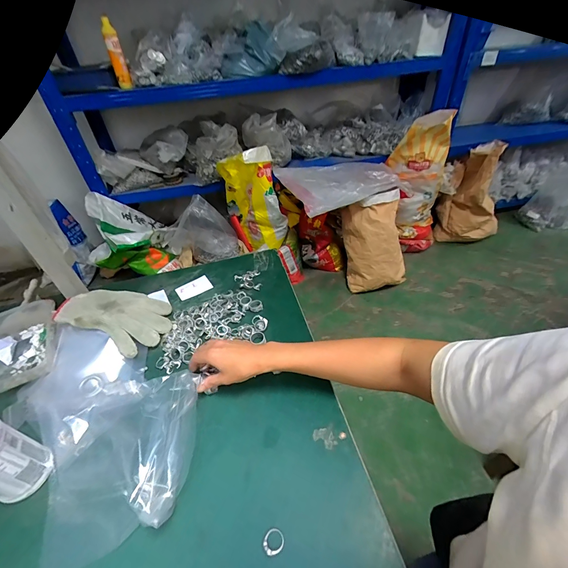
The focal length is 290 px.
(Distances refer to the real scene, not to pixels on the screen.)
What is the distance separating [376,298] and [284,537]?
1355 millimetres

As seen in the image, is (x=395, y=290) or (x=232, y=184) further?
(x=395, y=290)

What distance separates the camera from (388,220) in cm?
149.7

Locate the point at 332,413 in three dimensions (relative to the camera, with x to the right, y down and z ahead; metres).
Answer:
(0.073, 0.192, 0.427)

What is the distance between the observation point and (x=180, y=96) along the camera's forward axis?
1424 mm

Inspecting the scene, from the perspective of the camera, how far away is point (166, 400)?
0.414 m

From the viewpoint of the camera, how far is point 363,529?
0.330 m

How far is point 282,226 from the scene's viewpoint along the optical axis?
1.546 metres

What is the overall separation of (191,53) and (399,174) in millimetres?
1237

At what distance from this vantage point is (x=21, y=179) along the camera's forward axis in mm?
475

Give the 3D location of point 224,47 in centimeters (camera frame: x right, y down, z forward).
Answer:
(-26.7, -106.1, 128.6)

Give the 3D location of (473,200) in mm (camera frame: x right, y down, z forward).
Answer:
(1111, -492, 1682)

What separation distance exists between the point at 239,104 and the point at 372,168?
2.652ft

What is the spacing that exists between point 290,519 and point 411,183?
69.58 inches

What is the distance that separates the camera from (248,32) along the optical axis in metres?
1.306

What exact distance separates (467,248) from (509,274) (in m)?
0.295

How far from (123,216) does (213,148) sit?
58.7cm

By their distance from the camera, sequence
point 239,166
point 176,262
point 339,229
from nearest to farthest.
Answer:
1. point 239,166
2. point 176,262
3. point 339,229

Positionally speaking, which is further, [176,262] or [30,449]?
[176,262]

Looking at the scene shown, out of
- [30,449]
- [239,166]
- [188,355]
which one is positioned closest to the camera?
[30,449]

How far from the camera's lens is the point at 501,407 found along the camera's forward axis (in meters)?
0.226

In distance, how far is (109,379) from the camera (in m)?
0.491

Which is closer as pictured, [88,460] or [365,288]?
[88,460]
